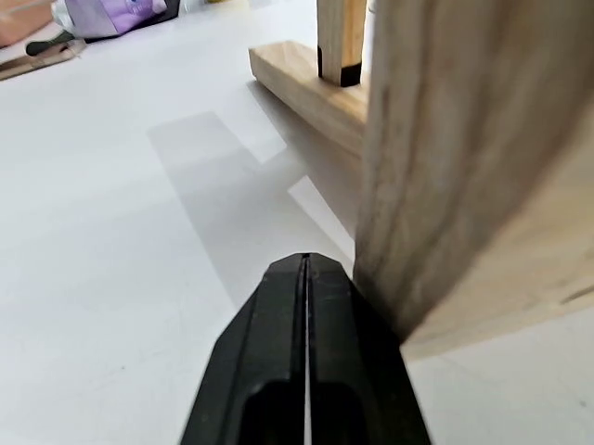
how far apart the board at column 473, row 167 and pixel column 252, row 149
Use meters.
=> approx. 0.142m
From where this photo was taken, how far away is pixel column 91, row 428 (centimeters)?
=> approx. 8.7cm
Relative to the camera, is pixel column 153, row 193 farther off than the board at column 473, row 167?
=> yep
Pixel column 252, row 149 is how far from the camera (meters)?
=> approx. 0.173m
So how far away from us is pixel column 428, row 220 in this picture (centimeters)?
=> approx. 6.0cm
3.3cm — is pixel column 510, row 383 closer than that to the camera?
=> nope
